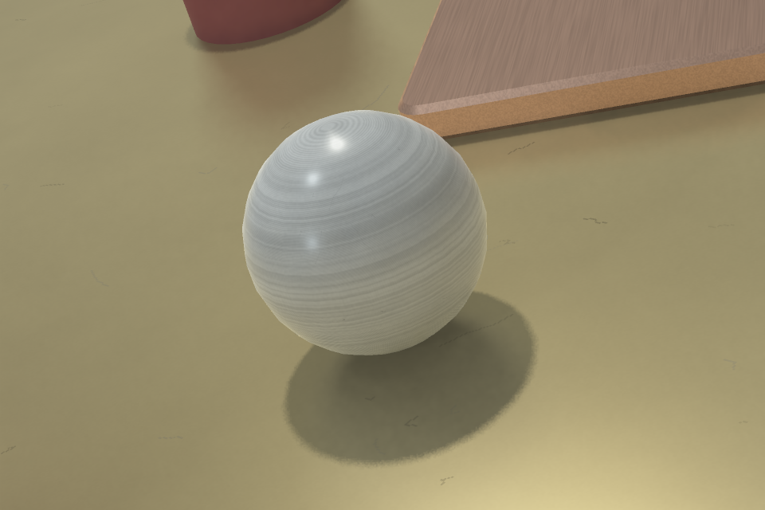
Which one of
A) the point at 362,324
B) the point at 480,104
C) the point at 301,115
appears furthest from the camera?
the point at 301,115

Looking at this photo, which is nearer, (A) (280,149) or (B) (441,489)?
(B) (441,489)

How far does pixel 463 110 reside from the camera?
504 millimetres

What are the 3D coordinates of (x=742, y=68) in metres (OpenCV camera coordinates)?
(0.096, -0.050, 0.481)

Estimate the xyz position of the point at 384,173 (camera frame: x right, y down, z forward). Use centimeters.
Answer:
(0.0, -1.8, 39.1)

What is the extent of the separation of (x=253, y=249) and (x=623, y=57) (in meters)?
0.143

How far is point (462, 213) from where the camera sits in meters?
0.399

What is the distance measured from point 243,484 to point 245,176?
0.509ft

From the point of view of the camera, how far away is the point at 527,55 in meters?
0.516

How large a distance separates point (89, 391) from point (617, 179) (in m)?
0.145

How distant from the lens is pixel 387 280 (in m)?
0.391

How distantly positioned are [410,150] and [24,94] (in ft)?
0.936

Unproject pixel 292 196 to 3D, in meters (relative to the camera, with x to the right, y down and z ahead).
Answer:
(-0.020, -0.013, 0.394)

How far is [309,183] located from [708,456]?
0.105m

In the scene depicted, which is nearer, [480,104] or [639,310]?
[639,310]

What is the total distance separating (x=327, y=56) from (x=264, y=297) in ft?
0.649

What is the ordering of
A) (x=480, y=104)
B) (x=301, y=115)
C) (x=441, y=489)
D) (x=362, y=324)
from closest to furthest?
(x=441, y=489) < (x=362, y=324) < (x=480, y=104) < (x=301, y=115)

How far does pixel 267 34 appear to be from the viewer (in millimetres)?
622

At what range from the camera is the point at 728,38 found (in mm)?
486

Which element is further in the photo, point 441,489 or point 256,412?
point 256,412

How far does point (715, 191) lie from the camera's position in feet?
1.452

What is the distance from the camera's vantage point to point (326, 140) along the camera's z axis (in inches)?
15.68

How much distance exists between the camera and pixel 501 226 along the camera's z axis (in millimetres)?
459
